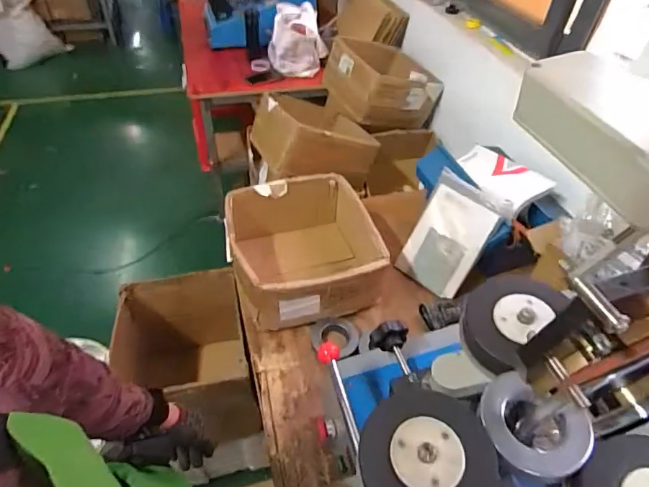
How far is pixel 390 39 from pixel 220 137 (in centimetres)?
93.5

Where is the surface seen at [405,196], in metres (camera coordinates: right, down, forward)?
(0.246, -0.144, 1.302)

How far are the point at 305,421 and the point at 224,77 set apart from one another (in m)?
1.73

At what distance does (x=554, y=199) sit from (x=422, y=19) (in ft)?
3.00

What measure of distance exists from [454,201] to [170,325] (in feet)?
2.75

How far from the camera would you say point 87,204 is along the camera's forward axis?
220.4 cm

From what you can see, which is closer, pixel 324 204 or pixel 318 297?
pixel 318 297

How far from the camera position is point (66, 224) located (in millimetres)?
2125

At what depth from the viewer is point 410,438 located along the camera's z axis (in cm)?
43.3

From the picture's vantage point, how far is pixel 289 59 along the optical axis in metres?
1.79

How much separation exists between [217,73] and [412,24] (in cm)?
94.2

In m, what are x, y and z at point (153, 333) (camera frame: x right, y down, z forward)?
(-0.471, 0.249, 1.177)

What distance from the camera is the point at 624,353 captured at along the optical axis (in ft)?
1.23

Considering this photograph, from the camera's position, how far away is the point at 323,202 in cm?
112.1

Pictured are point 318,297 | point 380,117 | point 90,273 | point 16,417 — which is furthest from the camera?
point 90,273

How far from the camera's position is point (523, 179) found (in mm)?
1083

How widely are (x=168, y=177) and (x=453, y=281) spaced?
1804 mm

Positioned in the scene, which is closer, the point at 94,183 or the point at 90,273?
the point at 90,273

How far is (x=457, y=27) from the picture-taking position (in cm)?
147.8

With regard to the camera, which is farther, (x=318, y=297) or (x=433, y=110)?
(x=433, y=110)

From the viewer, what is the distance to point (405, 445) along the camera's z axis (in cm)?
42.8

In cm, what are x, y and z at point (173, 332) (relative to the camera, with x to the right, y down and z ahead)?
(-42.8, 25.2, 120.7)

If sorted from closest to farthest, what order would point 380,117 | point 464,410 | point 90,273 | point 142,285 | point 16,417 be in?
point 16,417 < point 464,410 < point 142,285 < point 380,117 < point 90,273
